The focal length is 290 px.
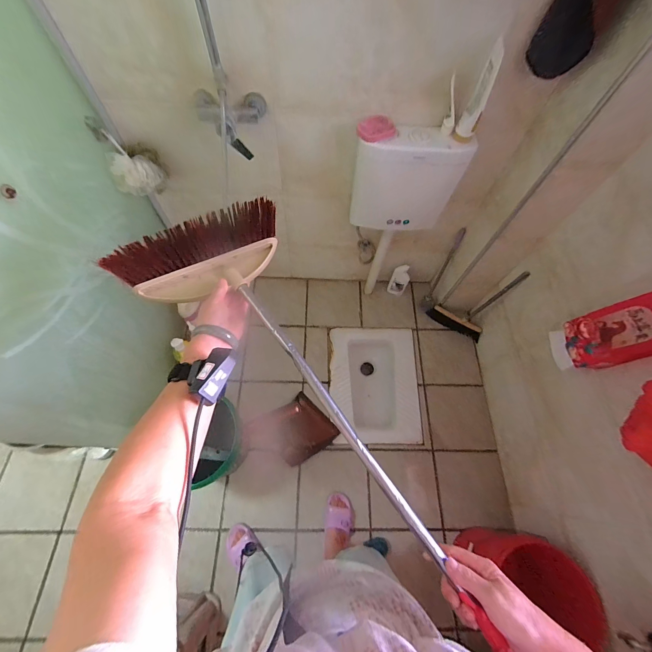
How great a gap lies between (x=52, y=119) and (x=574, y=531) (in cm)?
195.5

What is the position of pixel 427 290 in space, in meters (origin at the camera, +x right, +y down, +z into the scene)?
(0.553, -0.190, 1.593)

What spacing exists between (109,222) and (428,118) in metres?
1.066

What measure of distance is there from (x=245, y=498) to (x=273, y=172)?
1.309 metres

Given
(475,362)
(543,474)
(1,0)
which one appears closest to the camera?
(1,0)

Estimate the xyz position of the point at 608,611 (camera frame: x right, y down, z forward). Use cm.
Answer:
(80.4, 81.3, 83.3)

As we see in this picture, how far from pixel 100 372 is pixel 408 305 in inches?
55.04

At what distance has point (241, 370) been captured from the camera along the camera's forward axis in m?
1.416

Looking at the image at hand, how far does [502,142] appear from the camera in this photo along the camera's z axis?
1023 mm

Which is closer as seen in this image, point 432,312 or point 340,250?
point 340,250

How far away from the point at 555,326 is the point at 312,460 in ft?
3.581

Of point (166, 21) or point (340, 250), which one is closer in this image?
point (166, 21)

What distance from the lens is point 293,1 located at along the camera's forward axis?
711 mm

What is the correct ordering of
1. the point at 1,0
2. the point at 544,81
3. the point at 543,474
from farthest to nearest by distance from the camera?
1. the point at 543,474
2. the point at 544,81
3. the point at 1,0

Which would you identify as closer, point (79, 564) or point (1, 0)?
point (79, 564)

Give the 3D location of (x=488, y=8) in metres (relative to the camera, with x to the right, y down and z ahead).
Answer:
(0.386, -0.756, 0.697)

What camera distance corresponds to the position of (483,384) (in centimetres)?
146.3

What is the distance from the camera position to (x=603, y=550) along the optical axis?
863 millimetres

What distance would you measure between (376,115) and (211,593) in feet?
5.733

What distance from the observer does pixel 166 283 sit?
50.0cm

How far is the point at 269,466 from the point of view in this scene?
1.274 metres

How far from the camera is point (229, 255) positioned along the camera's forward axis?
1.711ft

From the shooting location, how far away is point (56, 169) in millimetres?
760
